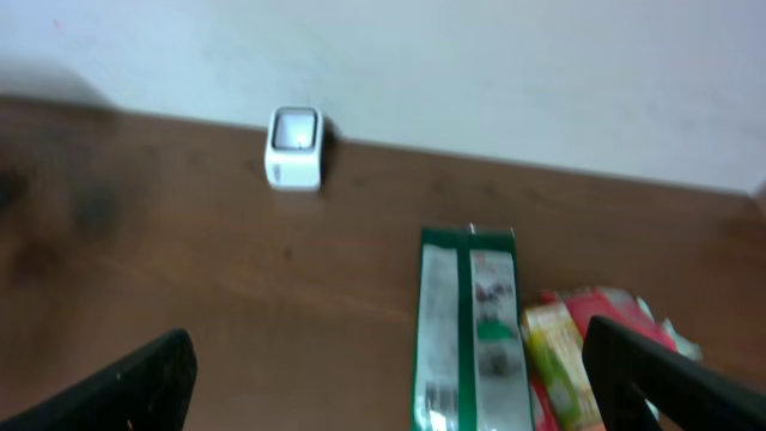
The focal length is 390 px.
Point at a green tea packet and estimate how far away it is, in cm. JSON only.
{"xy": [469, 384], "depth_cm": 44.7}
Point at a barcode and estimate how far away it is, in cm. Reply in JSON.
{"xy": [439, 394], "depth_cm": 44.0}
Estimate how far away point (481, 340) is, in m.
0.48
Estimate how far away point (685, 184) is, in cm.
69.4
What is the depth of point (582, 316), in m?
0.48
